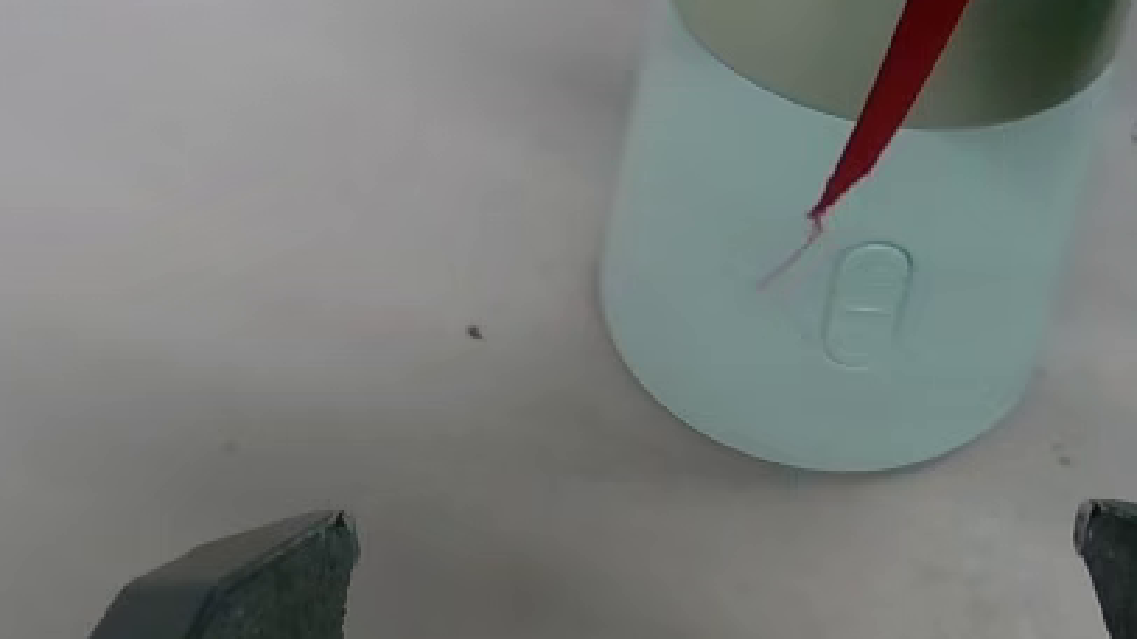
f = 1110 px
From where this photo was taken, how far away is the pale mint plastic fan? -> 6.4 inches
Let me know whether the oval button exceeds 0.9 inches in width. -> nope
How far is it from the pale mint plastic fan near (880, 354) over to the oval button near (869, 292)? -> 0.5 inches
